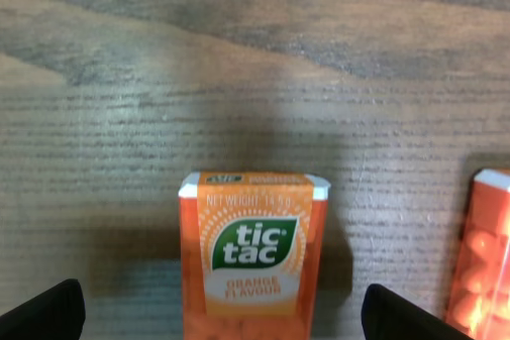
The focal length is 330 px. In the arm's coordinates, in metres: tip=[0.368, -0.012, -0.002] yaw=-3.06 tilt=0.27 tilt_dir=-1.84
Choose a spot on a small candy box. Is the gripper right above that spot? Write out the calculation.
Small candy box: at (253, 213)
Where the gripper would land: (217, 303)
Error right in the image ≈ 0.009 m
Error up in the image ≈ 0.029 m
Image right, in the arm's axes = (cos(yaw), sin(yaw)) = (cos(-3.06), sin(-3.06)) = (-0.997, -0.082)
Image up, in the arm's axes = (-sin(yaw), cos(yaw)) = (0.082, -0.997)
Move = error right × image right + error up × image up = 0.009 × (-0.997, -0.082) + 0.029 × (0.082, -0.997) = (-0.007, -0.030) m
Goal = tip + move = (0.368, -0.012) + (-0.007, -0.030) = (0.361, -0.042) m
Distance to move = √((-0.007)² + (-0.030)²) = 0.031 m
Lined up (within 0.02 m)? 0.031 ≥ 0.02, so no
